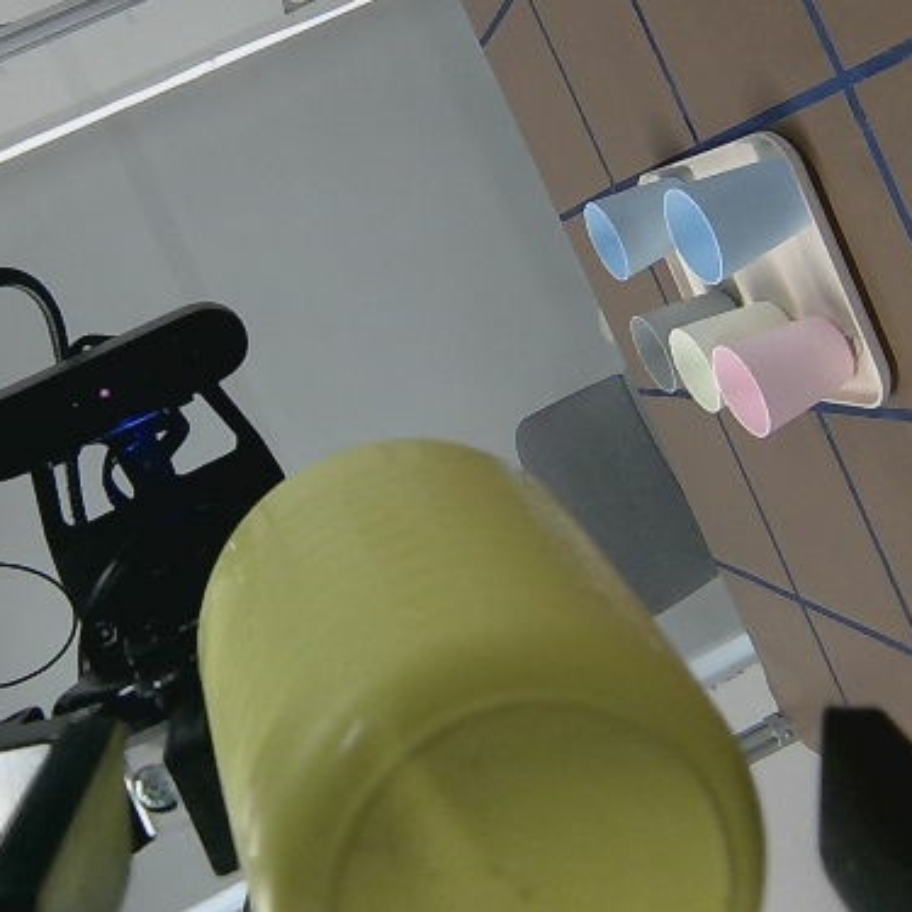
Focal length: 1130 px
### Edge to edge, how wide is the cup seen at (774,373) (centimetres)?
around 6.6 centimetres

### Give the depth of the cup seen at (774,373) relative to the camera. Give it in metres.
around 0.848 metres

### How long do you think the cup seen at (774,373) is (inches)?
around 4.0 inches

